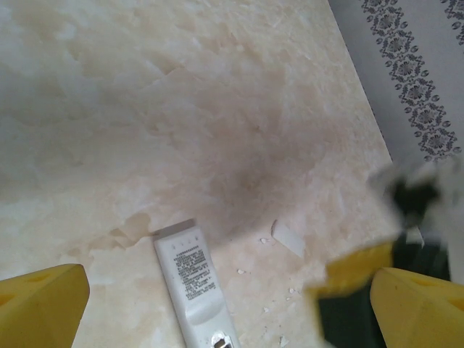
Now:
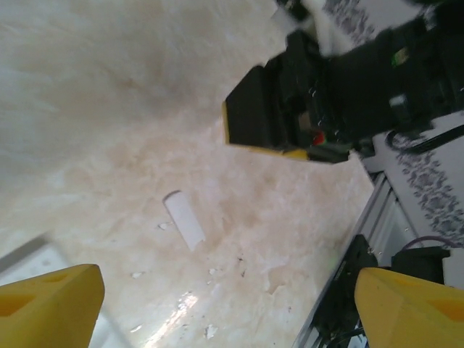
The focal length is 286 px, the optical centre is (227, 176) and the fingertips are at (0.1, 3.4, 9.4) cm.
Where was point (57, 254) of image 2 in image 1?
[202, 235]
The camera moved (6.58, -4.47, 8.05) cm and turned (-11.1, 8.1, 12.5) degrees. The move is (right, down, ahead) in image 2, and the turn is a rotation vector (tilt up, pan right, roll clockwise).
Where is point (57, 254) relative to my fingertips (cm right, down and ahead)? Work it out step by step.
Same point in image 1: (202, 235)
Lens distortion: small
Corrected for the turn = (202, 235) rotated by (11.1, -8.1, -12.5) degrees = (169, 188)
Parallax in x = 169 − 57 = 112 px
Pixels from centre = 169 − 227 = -58 px
Depth = (focal length × move right − pixels from centre × move ahead) / parallax = (286 × 6.58 − (-58) × 8.05) / 112 = (1881.88 − (-466.9)) / 112 = 2348.78 / 112 = 21.0 cm
Right of the camera = (x − centre x) × depth / focal length = (57 − 227) × 21.0 / 286 = -12.5 cm
Down from the camera = (y − centre y) × depth / focal length = (254 − 176) × 21.0 / 286 = 5.7 cm
From the fingertips = (right, down, depth) − fingertips = (-12.5, 5.7, 21.0) − (0.1, 3.4, 9.4) = (-12.6, 2.3, 11.6) cm
Between the fingers? no
